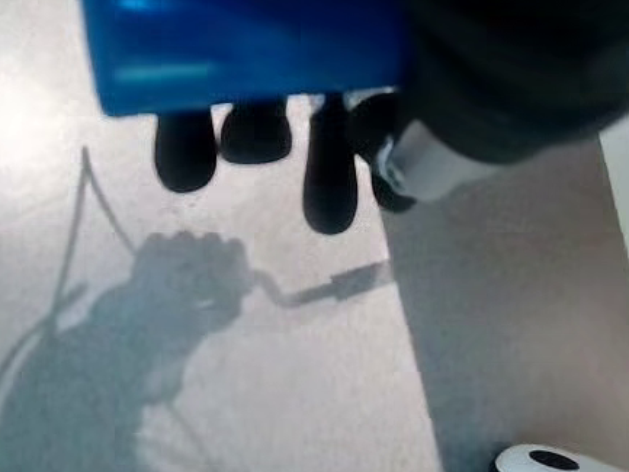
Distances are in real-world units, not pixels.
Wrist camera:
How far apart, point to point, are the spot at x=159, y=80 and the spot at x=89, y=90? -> 13.2 inches
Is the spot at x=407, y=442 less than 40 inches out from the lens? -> Yes
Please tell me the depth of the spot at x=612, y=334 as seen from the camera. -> 23.3 inches
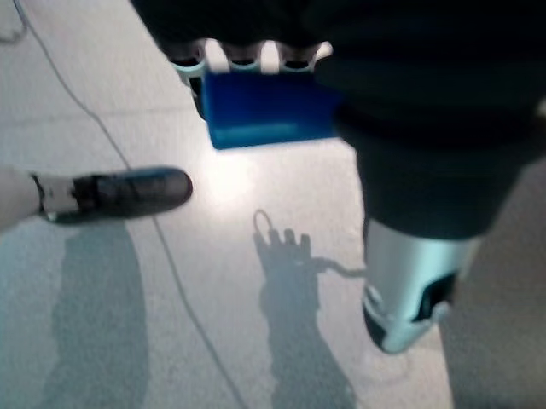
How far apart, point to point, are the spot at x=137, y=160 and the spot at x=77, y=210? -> 4.5 inches
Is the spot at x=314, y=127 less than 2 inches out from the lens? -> No
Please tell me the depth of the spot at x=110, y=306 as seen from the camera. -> 14.8 inches
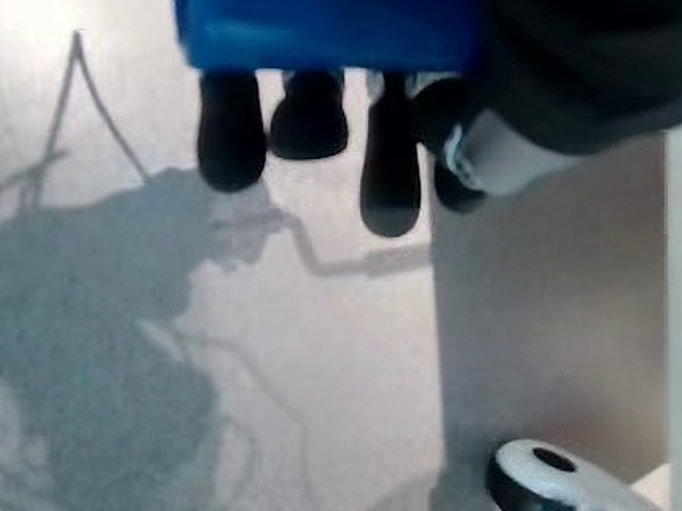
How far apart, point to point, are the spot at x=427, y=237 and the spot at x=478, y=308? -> 3.8 inches
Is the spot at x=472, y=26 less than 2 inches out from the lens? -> No
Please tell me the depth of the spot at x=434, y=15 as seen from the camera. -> 2.9 inches
